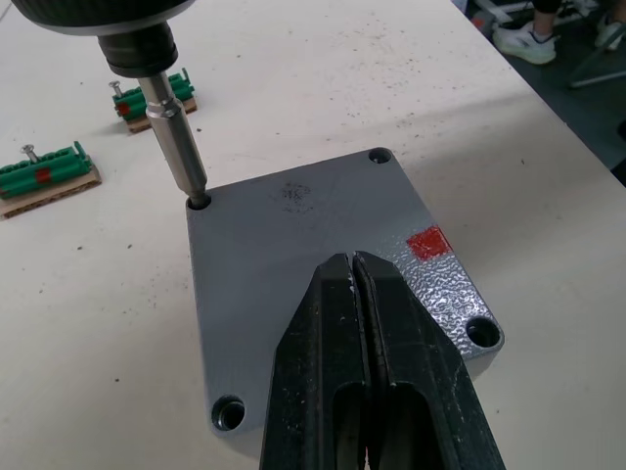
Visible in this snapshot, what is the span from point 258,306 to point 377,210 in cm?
4.5

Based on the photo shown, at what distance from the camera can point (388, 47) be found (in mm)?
278

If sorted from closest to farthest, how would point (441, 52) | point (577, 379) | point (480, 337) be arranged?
point (480, 337) → point (577, 379) → point (441, 52)

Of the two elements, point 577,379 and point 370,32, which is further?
point 370,32

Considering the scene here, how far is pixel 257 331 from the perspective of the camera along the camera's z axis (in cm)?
9.8

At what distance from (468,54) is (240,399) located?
273 mm

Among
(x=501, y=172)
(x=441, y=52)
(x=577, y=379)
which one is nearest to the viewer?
(x=577, y=379)

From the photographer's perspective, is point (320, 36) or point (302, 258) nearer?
point (302, 258)

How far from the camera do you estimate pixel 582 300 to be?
151 mm

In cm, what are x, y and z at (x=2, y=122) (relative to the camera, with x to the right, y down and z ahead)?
(-20.1, -7.1, 24.5)

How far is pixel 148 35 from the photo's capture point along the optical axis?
77mm

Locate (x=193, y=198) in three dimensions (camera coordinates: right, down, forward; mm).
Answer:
(-38, -11, 120)

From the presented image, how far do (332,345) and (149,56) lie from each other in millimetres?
69

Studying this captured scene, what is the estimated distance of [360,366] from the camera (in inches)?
2.43

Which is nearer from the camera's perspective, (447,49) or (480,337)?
(480,337)

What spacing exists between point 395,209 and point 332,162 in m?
0.028

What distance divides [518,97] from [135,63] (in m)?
0.231

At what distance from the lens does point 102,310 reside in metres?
0.161

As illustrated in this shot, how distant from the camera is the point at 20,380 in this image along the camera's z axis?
0.145m

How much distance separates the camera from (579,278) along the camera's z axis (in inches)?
6.17

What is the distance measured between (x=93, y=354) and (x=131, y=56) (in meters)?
0.120

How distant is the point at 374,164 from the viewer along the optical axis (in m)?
0.127

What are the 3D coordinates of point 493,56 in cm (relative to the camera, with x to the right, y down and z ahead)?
(12.4, -12.3, 26.5)
